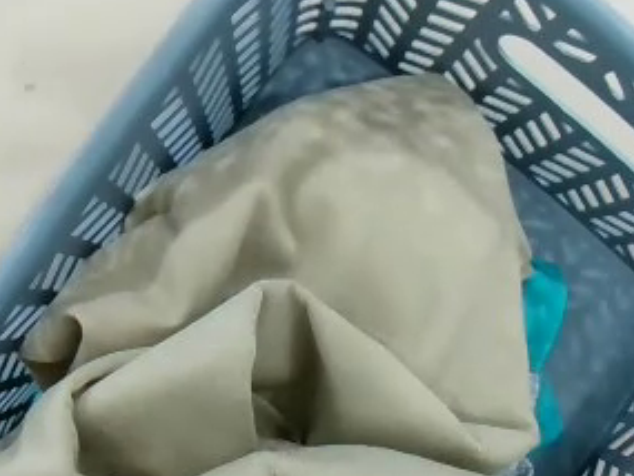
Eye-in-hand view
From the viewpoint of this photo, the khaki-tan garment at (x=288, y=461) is 179 mm away.
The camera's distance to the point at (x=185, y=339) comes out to 192 mm.
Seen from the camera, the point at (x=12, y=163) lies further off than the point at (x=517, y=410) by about 71 mm.
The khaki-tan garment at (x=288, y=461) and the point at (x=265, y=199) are 81 mm apart.
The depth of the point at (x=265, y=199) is 230 mm.
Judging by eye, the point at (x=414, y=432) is 214 mm from the camera.
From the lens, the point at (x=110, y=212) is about 224 mm away.
